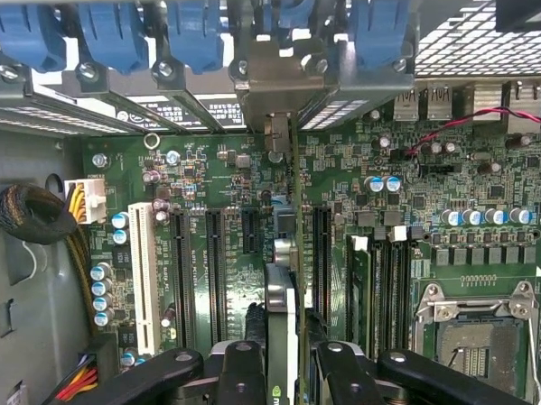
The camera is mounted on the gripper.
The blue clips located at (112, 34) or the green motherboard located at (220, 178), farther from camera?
I think the green motherboard.

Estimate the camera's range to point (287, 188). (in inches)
Roughly 8 inches from the viewpoint.

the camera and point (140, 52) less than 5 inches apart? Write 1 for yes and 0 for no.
1

